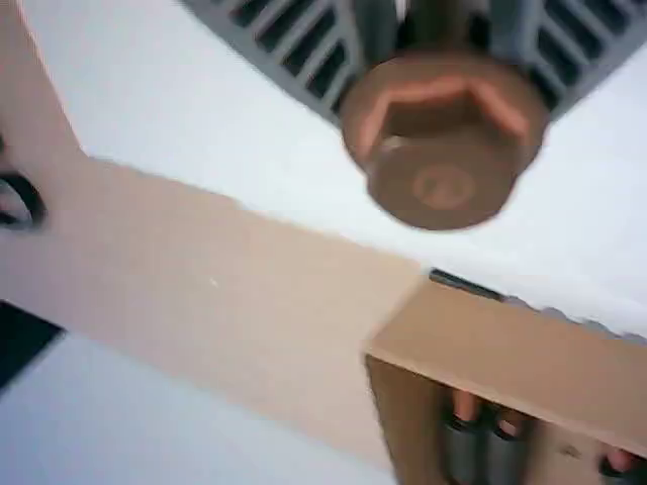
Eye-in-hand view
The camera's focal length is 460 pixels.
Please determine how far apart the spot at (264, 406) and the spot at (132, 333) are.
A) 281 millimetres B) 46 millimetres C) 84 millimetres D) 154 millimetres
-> C) 84 millimetres
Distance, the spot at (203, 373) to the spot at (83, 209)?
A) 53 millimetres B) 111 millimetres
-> B) 111 millimetres
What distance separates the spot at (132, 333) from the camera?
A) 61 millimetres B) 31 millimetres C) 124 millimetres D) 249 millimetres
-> D) 249 millimetres
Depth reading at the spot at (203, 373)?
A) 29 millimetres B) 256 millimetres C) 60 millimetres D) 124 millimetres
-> B) 256 millimetres
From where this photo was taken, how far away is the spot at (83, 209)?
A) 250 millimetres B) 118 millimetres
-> A) 250 millimetres
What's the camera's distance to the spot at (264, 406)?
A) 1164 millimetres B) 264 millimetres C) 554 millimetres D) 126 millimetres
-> B) 264 millimetres
